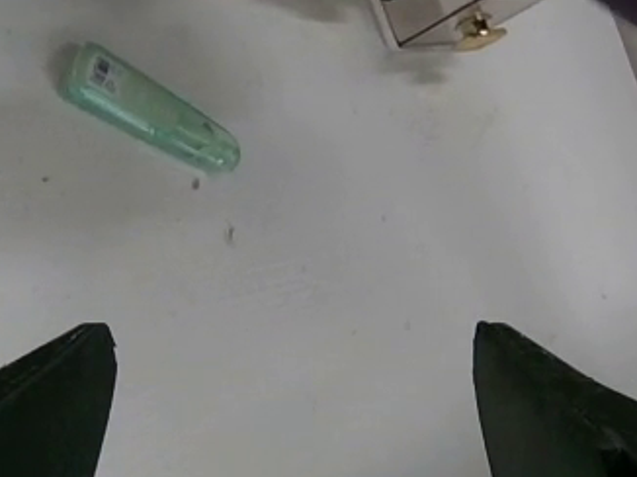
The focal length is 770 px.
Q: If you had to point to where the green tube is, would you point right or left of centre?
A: left
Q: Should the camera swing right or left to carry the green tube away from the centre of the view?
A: right
